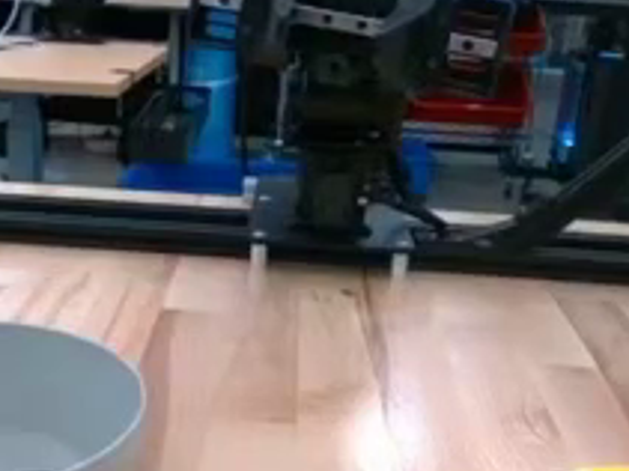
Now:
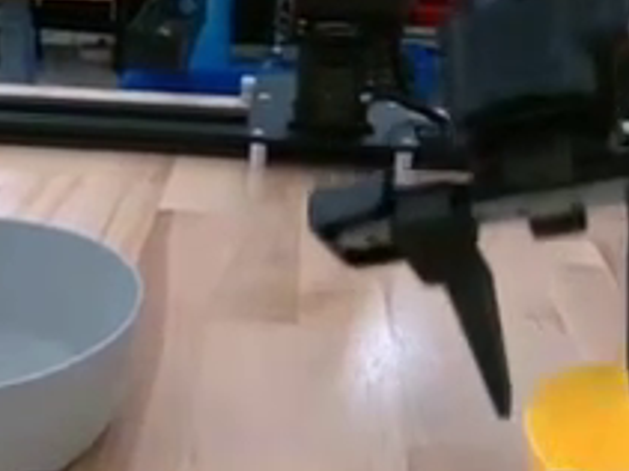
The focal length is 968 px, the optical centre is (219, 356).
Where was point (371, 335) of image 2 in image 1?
[368, 437]
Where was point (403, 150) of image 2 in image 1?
[400, 252]
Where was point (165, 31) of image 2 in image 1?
[169, 125]
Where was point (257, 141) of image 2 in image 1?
[258, 242]
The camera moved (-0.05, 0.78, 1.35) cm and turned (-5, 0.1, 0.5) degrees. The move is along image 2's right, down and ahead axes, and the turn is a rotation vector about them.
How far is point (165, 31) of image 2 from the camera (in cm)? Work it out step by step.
Match in image 1: (169, 125)
Lens distortion: small
Without the rotation = (169, 125) rotated by (5, -0.1, -0.5) degrees = (164, 34)
Shift in y = 34 − 31 = 3 px, too small to triangulate
Depth ≈ 232.7 cm
